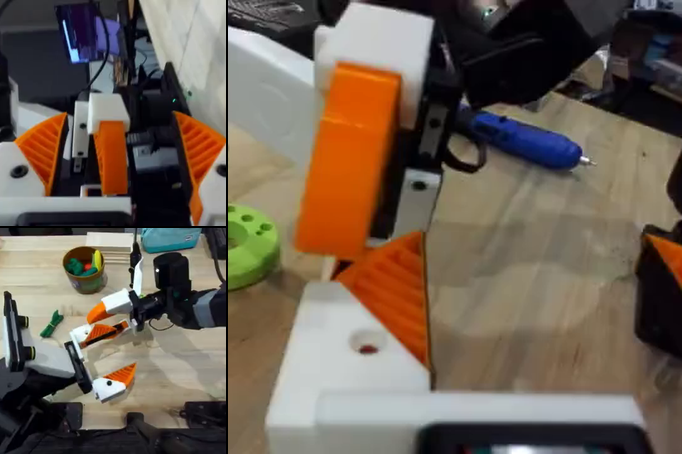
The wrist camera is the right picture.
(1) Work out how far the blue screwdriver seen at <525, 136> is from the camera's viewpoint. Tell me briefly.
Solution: Approximately 62.4 centimeters.
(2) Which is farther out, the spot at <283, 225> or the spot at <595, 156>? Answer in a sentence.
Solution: The spot at <595, 156> is the more distant one.
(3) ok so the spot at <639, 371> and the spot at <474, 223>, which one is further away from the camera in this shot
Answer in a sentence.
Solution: It's the spot at <474, 223>.
